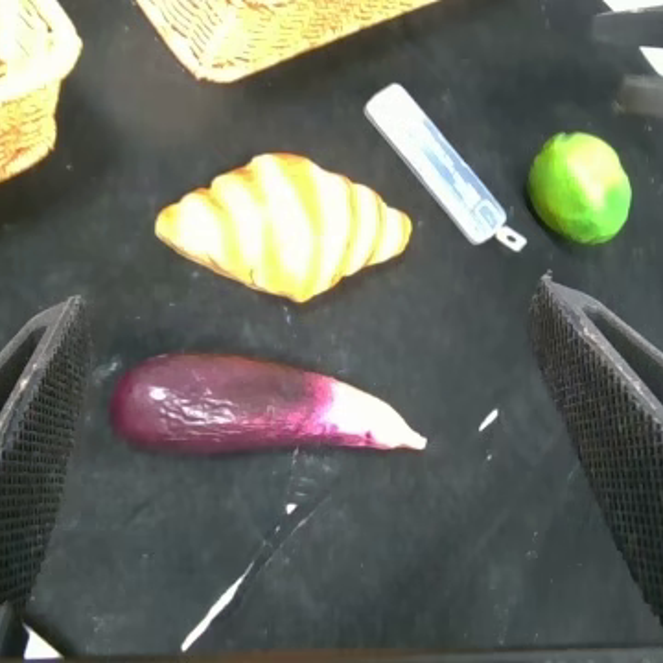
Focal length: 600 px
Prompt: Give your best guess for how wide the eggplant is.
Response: I'd estimate 1.6 inches.

